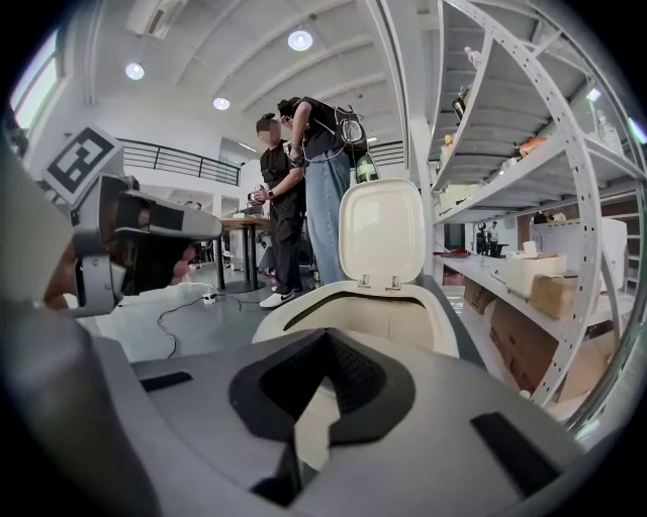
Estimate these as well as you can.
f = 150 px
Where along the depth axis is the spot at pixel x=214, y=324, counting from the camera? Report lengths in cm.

78.9

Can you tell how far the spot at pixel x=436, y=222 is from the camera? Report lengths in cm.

146.5

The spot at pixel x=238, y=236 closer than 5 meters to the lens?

Yep

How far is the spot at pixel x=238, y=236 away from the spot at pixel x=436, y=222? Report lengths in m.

3.083

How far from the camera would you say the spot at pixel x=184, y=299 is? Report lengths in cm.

112.9

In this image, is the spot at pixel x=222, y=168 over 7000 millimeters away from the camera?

Nope

